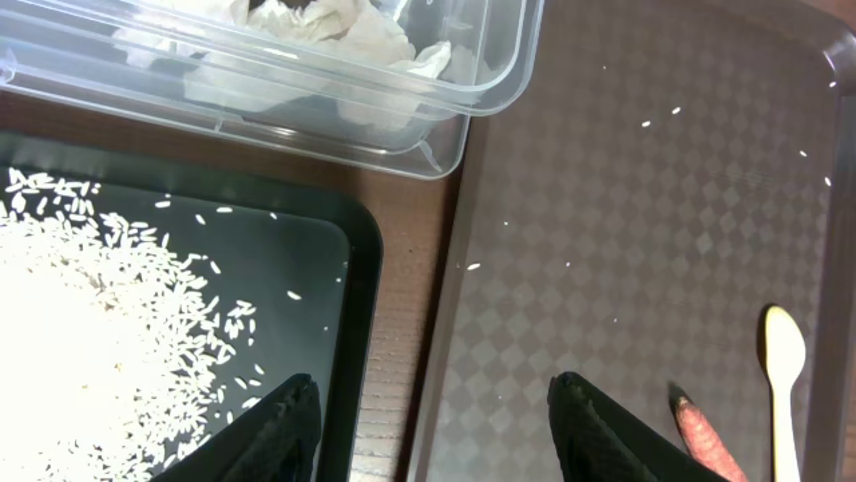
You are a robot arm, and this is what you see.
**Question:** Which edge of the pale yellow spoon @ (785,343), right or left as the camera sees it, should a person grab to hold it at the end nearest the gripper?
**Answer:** left

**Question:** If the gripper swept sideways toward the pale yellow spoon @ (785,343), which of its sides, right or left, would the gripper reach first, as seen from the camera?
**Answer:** left

